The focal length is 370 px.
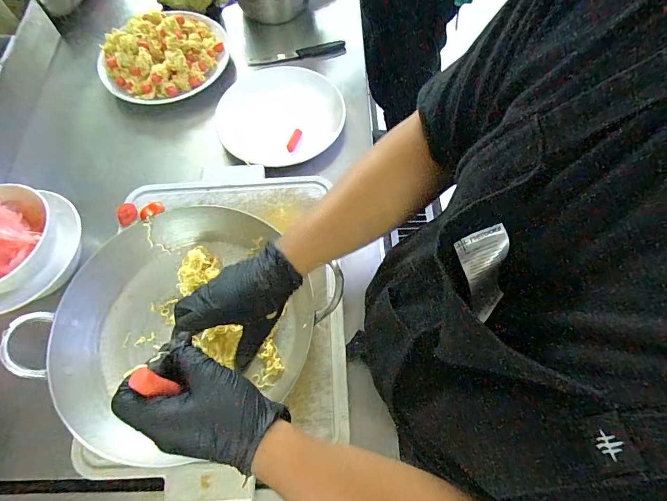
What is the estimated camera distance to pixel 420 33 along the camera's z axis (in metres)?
0.822

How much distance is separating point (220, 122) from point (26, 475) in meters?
0.599

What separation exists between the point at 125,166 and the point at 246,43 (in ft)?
1.432

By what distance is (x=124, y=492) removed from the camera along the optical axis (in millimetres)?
454

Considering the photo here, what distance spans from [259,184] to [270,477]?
450 mm

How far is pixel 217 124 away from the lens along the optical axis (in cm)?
68.2

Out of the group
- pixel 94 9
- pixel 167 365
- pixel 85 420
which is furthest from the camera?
pixel 94 9

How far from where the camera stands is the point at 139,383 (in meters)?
0.266

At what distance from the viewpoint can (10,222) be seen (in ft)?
1.578

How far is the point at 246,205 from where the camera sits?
0.596 meters

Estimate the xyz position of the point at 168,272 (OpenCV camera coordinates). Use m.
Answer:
(-0.256, 0.035, 0.567)

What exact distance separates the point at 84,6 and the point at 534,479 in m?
1.230

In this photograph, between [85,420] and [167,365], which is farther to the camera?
[85,420]

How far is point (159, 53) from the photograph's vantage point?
73.8 centimetres

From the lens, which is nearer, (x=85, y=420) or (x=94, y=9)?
(x=85, y=420)

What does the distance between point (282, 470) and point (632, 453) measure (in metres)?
0.229

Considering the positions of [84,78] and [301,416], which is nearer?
[301,416]

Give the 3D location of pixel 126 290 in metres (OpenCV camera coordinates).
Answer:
(-0.305, 0.059, 0.538)

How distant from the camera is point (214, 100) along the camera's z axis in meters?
0.739

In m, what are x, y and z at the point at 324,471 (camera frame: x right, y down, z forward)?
(-0.007, 0.165, 0.272)

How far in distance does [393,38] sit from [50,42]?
2.431 ft

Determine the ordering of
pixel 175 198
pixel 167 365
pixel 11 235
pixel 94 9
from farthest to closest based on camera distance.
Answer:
pixel 94 9, pixel 175 198, pixel 11 235, pixel 167 365

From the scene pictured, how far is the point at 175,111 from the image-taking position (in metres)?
0.718
